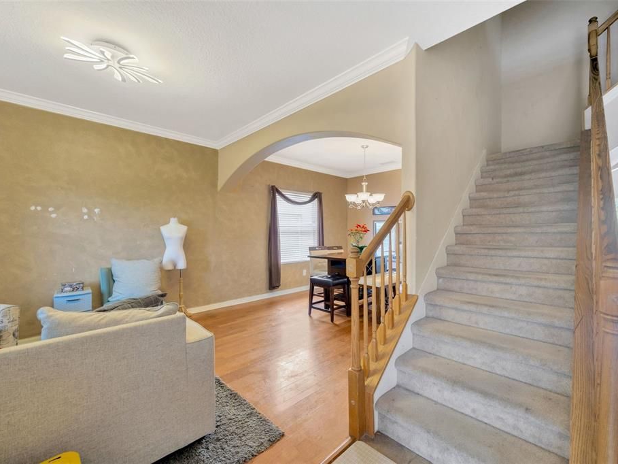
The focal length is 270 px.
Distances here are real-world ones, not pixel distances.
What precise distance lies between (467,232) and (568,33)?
353cm

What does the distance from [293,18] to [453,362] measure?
8.46ft

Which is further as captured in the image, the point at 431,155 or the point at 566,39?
the point at 566,39

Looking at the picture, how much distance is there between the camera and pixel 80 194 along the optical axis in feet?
10.9

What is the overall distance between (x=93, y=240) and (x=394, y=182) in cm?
532

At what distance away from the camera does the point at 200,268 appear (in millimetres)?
4322

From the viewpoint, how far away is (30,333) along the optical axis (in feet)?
10.0

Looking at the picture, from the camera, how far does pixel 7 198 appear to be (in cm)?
293

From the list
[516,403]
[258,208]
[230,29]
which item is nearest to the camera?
[516,403]

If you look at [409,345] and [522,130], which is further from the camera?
[522,130]

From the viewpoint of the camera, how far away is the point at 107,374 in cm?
134

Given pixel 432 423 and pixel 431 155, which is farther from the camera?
pixel 431 155

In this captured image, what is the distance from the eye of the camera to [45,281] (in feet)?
10.2

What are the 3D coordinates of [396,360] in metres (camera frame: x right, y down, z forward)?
(0.61, 0.90, 1.89)

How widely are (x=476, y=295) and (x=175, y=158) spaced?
4.15m

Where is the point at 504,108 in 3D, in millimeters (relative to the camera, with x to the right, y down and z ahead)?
(3034, -1913, 4154)

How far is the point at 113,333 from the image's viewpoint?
1.36m

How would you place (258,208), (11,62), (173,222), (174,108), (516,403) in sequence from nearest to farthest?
(516,403) < (11,62) < (174,108) < (173,222) < (258,208)

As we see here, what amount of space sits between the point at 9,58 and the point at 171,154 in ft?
5.94

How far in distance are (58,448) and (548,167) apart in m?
4.33

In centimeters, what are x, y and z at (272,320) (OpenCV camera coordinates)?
(-53, 127, 390)

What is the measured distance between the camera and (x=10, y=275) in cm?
294

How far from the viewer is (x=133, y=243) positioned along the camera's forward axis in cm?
370
